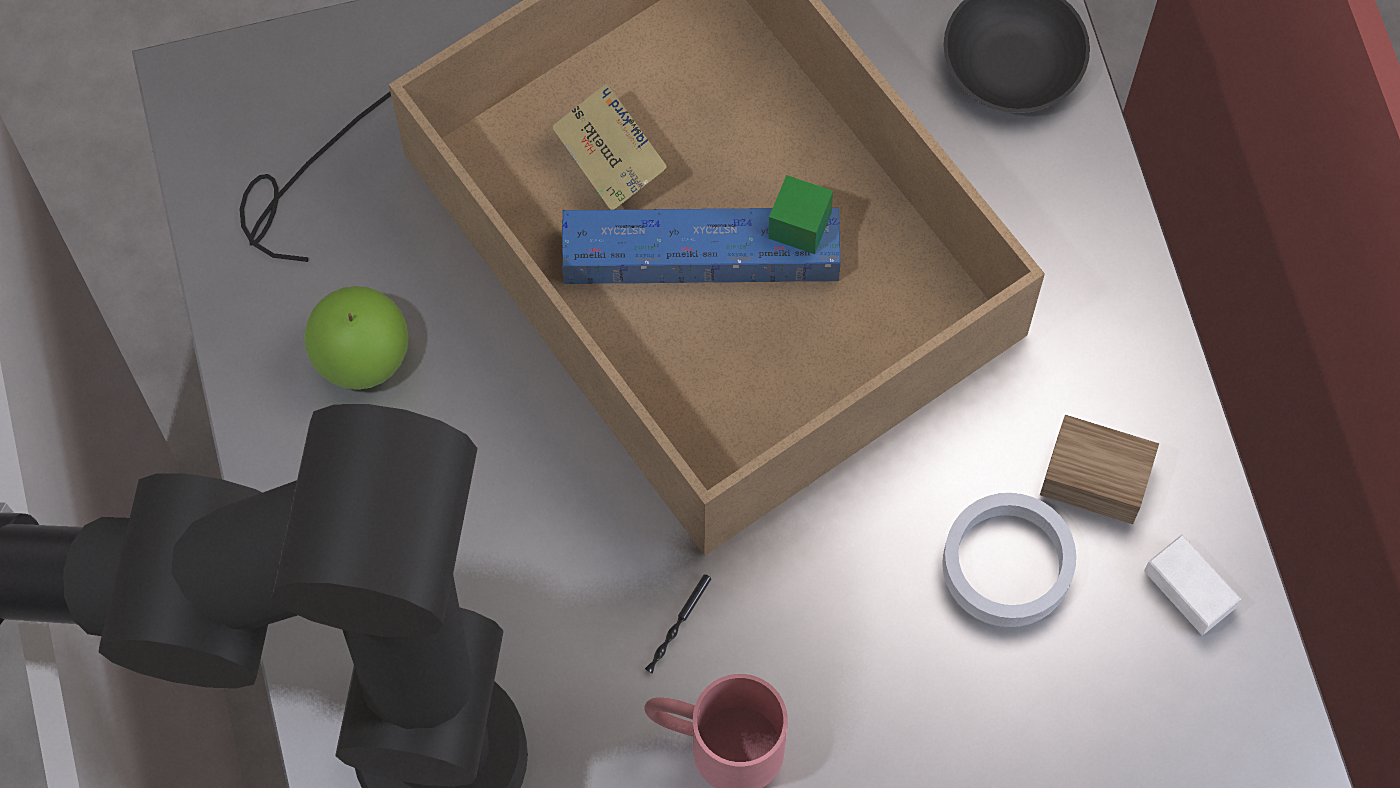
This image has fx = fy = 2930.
the card measured width (feet) = 0.2
